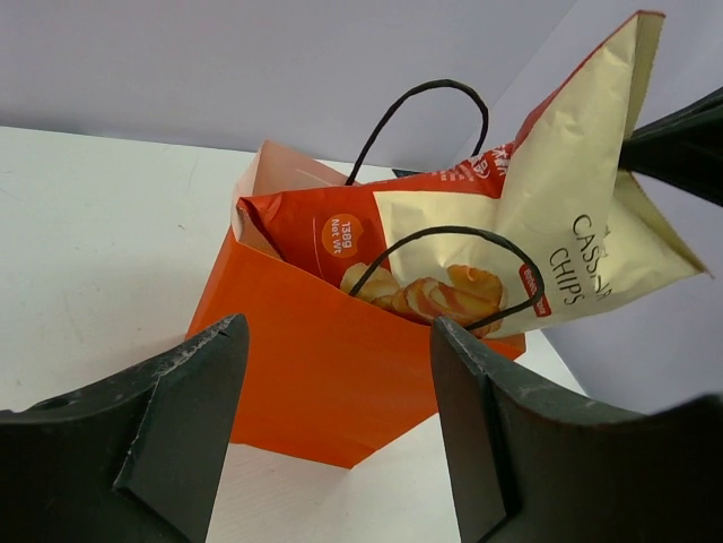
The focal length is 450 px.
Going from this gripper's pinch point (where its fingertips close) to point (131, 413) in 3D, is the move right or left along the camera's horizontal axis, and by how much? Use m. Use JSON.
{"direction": "left", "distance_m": 0.032}

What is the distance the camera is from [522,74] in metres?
0.878

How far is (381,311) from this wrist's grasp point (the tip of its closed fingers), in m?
0.127

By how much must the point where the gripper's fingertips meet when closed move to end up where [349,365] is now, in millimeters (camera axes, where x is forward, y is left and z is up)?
(174, -3, -49)

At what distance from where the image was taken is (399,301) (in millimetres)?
276

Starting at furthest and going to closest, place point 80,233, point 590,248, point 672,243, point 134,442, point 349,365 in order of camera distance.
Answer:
point 80,233
point 349,365
point 672,243
point 590,248
point 134,442

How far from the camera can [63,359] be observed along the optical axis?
0.416 metres

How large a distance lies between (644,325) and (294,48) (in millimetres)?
717

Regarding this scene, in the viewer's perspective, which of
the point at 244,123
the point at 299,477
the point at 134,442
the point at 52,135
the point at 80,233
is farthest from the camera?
the point at 244,123

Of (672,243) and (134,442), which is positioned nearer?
(134,442)

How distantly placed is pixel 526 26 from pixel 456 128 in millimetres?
223

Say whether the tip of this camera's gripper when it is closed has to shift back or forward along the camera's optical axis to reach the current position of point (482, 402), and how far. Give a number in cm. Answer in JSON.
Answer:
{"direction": "back", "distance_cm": 6.2}

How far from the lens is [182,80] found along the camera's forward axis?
2.018 ft

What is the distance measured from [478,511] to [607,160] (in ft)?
0.641

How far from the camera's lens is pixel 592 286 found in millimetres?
249

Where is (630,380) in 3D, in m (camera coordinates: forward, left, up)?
(0.761, -0.482, -0.181)

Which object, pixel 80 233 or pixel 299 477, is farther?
pixel 80 233

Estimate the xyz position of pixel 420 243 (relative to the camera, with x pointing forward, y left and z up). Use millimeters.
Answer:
(255, -39, 18)

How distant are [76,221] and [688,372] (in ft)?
2.957

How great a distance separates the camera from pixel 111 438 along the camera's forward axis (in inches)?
2.68

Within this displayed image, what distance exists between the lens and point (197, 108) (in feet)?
2.154

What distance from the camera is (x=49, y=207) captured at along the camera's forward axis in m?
0.508

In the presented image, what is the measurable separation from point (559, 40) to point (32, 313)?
36.62 inches

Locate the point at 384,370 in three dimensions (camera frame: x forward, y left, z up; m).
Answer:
(0.326, -0.023, -0.069)

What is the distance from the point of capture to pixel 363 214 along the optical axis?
0.875 ft

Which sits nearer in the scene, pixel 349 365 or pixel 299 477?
pixel 349 365
